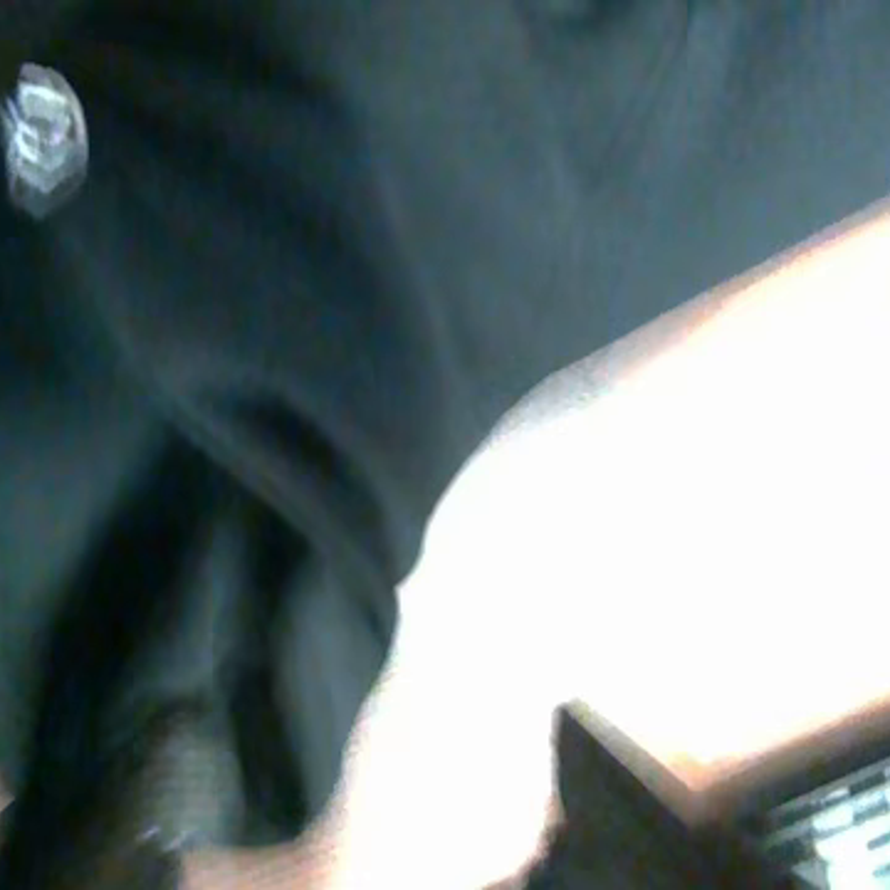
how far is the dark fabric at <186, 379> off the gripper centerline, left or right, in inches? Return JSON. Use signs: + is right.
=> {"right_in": -1.5}
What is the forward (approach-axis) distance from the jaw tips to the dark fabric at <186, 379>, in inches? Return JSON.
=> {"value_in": 3.3}
